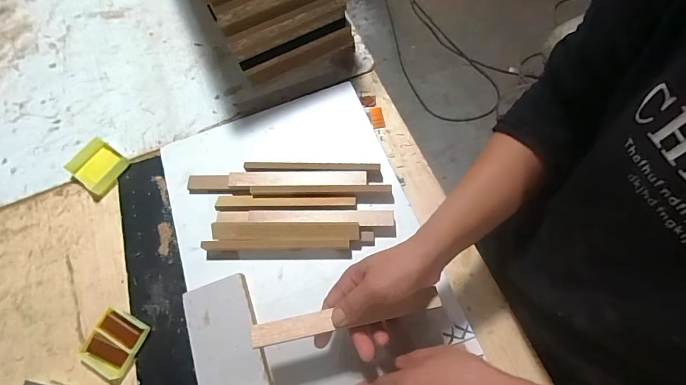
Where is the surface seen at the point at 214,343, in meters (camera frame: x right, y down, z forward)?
(-0.142, 0.167, 0.405)

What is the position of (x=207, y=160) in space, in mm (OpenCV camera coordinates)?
(-191, -45, 516)

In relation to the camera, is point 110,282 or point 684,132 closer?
point 684,132

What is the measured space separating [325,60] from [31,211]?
19.15 inches

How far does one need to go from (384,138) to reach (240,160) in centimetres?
20.7

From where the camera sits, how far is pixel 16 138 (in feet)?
1.880

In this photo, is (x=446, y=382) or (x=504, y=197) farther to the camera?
(x=504, y=197)

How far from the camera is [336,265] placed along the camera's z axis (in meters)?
0.449

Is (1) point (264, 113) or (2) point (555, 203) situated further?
(1) point (264, 113)

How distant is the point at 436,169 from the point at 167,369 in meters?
1.149

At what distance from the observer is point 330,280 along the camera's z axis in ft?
1.446

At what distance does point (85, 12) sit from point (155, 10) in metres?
0.137

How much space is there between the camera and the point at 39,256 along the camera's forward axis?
19.62 inches

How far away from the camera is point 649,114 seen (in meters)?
0.213

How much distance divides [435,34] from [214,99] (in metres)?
1.365

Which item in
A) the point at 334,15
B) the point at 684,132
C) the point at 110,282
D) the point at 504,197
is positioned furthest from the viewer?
the point at 334,15

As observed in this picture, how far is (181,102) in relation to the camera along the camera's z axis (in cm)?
58.3

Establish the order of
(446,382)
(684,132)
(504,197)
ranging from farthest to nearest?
(504,197) > (446,382) > (684,132)

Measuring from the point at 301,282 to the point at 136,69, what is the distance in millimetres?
465

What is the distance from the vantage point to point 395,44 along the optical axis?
1.638 m

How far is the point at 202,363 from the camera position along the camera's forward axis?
0.395 meters

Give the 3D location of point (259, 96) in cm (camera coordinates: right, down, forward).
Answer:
(-13.2, -15.2, 58.2)

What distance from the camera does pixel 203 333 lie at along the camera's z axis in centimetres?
40.9
